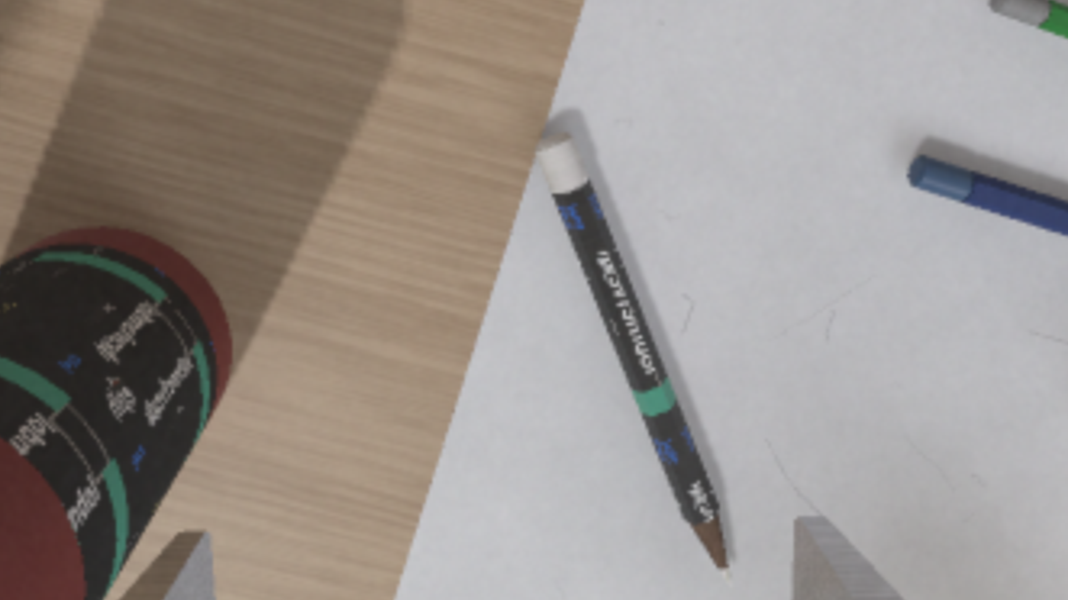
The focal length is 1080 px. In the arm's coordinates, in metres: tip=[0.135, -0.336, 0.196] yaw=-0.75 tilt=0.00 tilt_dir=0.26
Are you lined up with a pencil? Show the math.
Pencil: at (634, 340)
Where the gripper would land: (499, 246)
Offset right in the image ≈ 0.032 m
Offset up in the image ≈ -0.021 m
Image right, in the arm's axes = (cos(yaw), sin(yaw)) = (cos(-0.75), sin(-0.75)) = (0.732, -0.682)
Image up, in the arm's axes = (-sin(yaw), cos(yaw)) = (0.682, 0.732)
Move = offset right * image right + offset up * image up = 0.032 * (0.732, -0.682) + (-0.021) * (0.682, 0.732) = (0.009, -0.037) m
New position = tip + move = (0.135, -0.336) + (0.009, -0.037) = (0.144, -0.373) m
Distance to move = sqrt(0.009^2 + (-0.037)^2) = 0.038 m
Lined up (within 0.02 m)? 0.038 >= 0.02, so no
